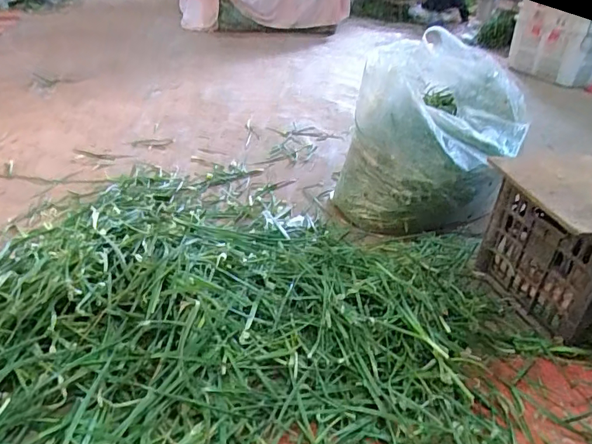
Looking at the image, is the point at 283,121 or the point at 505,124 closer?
the point at 505,124

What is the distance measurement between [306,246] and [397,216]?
29.2 cm

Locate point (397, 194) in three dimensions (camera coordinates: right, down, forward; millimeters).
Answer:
(282, -77, 1271)

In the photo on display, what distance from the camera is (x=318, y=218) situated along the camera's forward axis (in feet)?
4.492

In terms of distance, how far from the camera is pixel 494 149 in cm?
121.2

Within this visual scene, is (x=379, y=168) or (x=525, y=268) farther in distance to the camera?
(x=379, y=168)

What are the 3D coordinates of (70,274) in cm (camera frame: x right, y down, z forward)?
(-44.8, 10.5, 91.5)

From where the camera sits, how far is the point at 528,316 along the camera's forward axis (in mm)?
1039

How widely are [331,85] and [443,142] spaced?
182.0 cm

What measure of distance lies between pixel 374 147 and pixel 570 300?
1.971 ft

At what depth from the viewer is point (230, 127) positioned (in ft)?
6.338

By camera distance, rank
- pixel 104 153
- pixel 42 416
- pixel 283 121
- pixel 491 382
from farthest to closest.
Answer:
1. pixel 283 121
2. pixel 104 153
3. pixel 491 382
4. pixel 42 416

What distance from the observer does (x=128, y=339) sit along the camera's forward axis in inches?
33.50

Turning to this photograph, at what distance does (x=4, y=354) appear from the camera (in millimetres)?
813

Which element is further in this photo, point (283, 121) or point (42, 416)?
point (283, 121)

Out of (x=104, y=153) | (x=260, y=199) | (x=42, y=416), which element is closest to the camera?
(x=42, y=416)

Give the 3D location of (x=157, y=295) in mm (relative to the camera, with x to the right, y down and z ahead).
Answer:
(-272, 144, 905)

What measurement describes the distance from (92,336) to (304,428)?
17.07 inches

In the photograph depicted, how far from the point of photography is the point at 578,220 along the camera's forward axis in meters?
0.874

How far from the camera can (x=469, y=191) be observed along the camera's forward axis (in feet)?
4.201

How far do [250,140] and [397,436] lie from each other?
4.592ft

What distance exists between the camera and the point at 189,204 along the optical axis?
1.396m

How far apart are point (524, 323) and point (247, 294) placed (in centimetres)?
62.4
